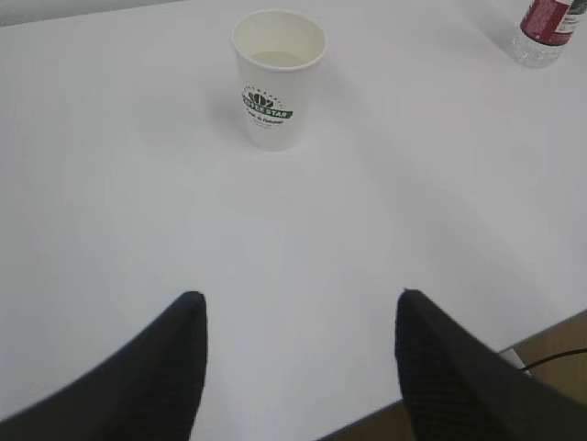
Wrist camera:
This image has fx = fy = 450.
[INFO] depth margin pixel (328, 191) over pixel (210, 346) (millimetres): 101
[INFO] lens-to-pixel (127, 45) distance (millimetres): 561
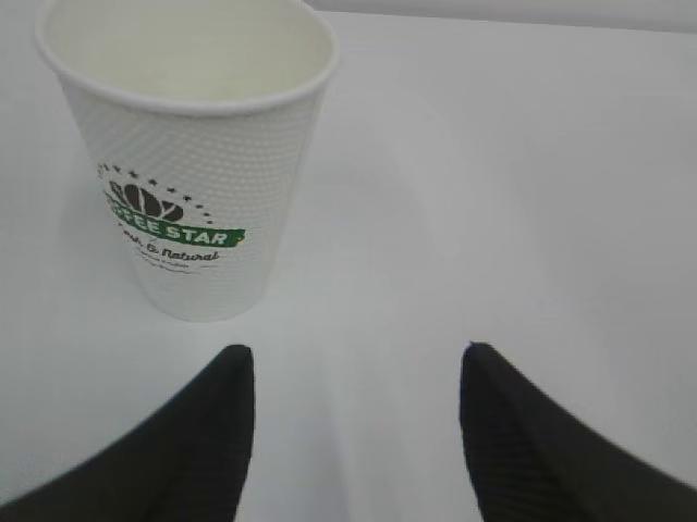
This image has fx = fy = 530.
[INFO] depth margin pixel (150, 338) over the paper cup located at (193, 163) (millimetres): 63
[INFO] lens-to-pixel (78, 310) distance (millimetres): 219
